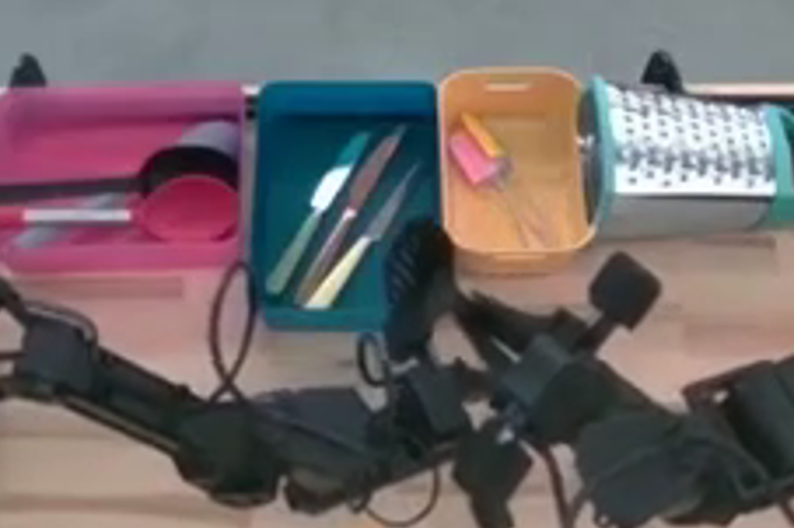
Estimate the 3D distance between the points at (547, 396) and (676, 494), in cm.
10.0
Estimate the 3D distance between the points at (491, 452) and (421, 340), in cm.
12.4
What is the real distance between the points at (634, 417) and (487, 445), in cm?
13.3
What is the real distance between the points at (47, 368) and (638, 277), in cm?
37.9
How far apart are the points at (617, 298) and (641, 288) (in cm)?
1.8
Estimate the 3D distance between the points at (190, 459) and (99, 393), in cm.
10.3
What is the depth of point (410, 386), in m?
0.764
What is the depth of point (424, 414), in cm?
75.5
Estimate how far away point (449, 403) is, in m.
0.763
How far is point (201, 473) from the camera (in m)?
0.804
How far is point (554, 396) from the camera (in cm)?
67.1
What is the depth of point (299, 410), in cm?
74.7
